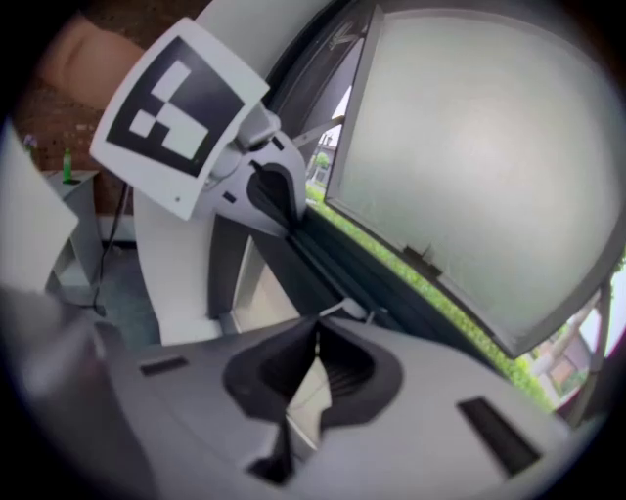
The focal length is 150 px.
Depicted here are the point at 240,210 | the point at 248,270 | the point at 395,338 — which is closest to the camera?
the point at 395,338

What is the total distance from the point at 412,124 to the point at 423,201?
21.1 cm

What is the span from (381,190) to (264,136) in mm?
422

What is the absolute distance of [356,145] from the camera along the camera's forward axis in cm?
42.8

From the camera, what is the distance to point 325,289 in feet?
0.50

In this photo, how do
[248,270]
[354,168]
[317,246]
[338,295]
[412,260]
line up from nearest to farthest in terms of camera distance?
[338,295] → [317,246] → [412,260] → [354,168] → [248,270]

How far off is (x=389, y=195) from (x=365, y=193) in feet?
0.29

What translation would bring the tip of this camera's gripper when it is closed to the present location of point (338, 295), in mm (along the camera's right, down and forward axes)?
(30, -2, 39)

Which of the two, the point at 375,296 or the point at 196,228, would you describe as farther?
the point at 196,228

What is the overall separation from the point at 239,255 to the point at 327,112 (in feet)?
1.90

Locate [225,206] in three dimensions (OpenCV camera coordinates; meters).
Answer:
(-0.079, -0.034, 0.113)

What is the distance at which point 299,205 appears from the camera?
0.17 metres

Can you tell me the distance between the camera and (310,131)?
14.24 inches

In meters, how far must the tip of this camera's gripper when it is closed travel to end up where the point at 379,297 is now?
0.07

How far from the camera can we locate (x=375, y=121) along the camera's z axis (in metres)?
0.35

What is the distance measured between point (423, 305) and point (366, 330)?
58mm

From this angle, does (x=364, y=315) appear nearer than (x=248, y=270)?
Yes

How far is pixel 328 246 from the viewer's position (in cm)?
16.5

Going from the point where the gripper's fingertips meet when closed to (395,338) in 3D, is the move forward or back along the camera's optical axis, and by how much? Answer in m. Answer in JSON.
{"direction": "back", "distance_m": 0.042}

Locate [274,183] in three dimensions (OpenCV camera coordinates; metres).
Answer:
(-0.049, -0.073, 0.160)

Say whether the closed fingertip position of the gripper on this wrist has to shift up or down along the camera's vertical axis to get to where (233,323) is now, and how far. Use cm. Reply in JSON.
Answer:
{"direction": "down", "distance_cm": 35.5}

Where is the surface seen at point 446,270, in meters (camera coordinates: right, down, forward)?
(0.345, 0.066, 0.313)

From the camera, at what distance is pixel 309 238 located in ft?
0.60

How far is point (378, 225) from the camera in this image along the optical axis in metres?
0.45

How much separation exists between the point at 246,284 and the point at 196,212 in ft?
2.05

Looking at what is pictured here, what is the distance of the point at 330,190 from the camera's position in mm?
526

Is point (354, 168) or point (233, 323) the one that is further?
point (233, 323)
